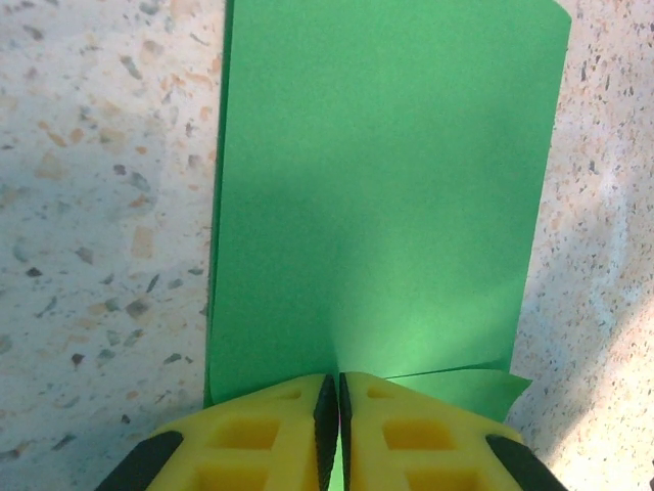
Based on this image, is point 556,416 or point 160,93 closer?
point 160,93

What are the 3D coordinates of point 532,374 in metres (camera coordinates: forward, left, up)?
(0.141, -0.074, -0.046)

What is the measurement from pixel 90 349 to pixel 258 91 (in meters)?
0.053

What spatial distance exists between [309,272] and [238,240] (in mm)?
17

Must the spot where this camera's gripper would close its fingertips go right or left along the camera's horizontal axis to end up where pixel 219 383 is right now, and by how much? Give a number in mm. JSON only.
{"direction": "left", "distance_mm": 22}

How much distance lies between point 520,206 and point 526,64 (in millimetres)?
39

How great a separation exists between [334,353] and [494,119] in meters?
0.074

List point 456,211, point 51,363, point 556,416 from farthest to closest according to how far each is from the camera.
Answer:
point 556,416
point 456,211
point 51,363

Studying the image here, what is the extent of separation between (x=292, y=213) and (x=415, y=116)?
3.8cm

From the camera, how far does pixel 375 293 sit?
95mm

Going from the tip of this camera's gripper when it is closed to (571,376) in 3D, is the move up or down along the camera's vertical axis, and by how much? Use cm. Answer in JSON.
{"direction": "down", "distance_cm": 1.8}

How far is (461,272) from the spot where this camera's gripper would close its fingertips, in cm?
4.7

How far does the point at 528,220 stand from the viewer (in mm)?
122

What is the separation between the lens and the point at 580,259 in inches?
5.73

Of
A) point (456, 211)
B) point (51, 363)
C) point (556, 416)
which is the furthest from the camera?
point (556, 416)

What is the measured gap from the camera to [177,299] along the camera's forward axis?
0.071 meters

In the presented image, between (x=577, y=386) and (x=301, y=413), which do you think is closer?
(x=301, y=413)

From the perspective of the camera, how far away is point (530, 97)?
4.44 inches

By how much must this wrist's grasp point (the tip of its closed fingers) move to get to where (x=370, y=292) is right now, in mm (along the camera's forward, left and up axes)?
(1, -9, 23)

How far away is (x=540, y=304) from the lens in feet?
0.444

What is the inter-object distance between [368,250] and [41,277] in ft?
0.202

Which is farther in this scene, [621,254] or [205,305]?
[621,254]

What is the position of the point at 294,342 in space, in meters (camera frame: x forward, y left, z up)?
(0.085, 0.007, -0.021)

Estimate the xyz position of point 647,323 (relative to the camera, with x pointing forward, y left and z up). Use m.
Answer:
(0.189, -0.154, -0.038)

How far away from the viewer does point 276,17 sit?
0.235 ft

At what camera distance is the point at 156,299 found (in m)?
0.070

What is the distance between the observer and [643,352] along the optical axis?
192 millimetres
